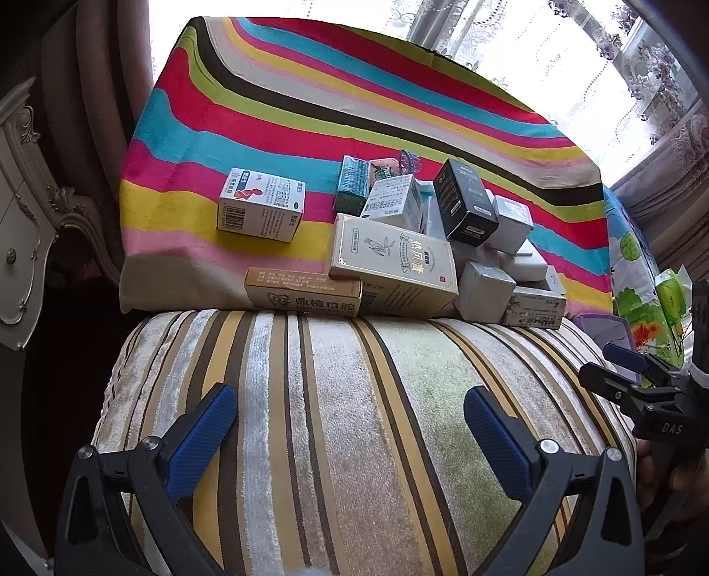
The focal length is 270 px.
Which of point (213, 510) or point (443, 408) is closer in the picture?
point (213, 510)

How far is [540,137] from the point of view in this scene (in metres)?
0.488

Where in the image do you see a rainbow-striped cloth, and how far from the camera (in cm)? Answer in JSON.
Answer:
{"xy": [310, 114], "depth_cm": 33.2}

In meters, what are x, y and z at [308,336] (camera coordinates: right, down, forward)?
(-0.024, 0.018, 0.158)

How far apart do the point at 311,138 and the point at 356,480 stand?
36.5cm

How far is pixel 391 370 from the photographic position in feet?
0.463

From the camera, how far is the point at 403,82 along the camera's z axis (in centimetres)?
46.2

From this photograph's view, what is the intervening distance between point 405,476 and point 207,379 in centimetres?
10.1

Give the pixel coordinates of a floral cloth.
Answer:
(638,284)

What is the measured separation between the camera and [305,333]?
0.161 metres

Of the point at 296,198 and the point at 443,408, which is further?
the point at 296,198

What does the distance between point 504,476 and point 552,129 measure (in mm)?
848

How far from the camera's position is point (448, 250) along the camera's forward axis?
0.207 metres

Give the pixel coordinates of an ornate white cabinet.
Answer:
(22, 231)

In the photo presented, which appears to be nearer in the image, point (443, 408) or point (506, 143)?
point (443, 408)

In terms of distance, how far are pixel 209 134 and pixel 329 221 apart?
0.592 feet

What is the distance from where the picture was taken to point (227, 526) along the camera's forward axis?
64 mm

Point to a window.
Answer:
(620,66)

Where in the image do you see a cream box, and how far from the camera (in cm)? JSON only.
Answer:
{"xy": [391, 261], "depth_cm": 18.6}

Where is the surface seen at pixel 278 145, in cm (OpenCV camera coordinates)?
(-8.7, -19.8, 28.5)

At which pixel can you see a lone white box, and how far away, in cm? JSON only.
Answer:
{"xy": [262, 206], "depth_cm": 19.0}

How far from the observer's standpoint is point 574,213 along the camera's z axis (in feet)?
1.469

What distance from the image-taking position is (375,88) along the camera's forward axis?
433 mm
